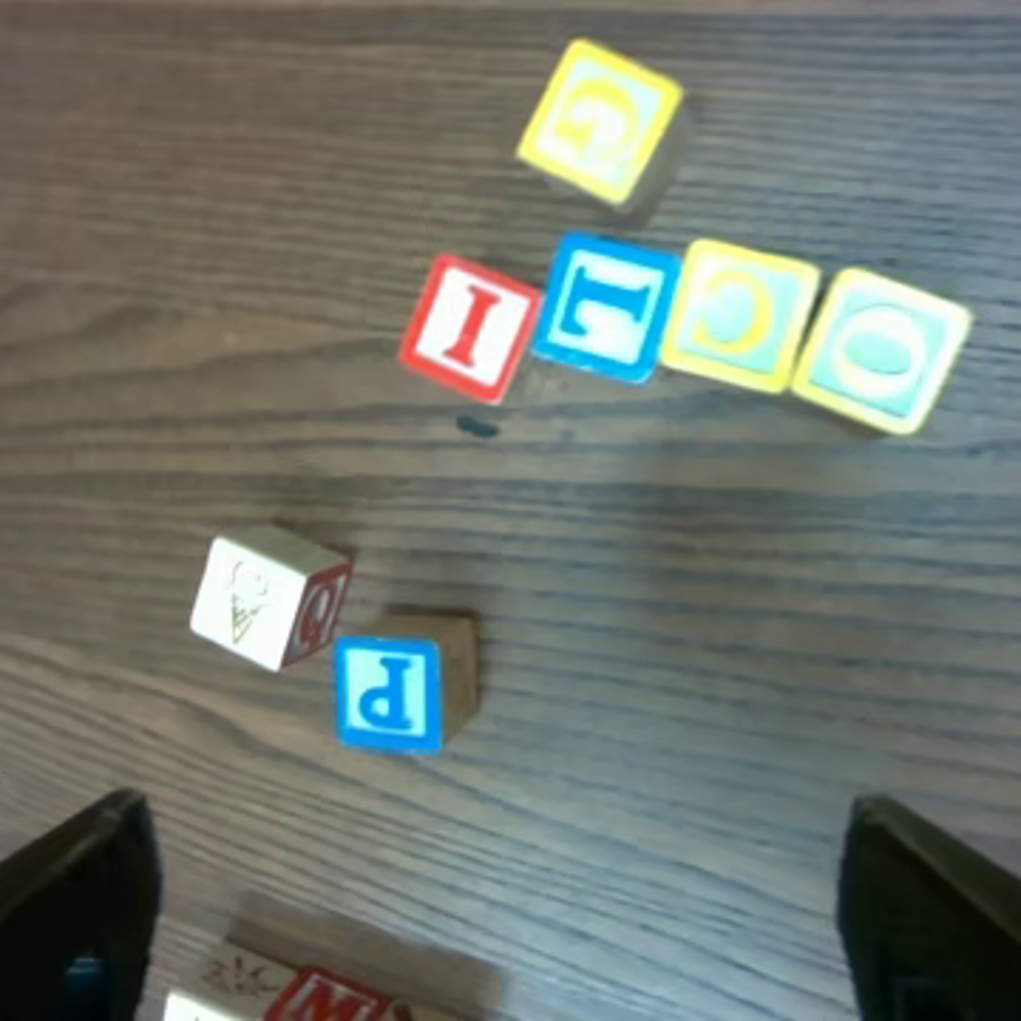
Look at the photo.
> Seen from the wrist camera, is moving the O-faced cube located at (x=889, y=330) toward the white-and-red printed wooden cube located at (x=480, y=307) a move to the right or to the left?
left
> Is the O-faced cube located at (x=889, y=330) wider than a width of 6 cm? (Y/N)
N
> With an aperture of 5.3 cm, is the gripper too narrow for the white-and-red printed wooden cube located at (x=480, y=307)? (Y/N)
N
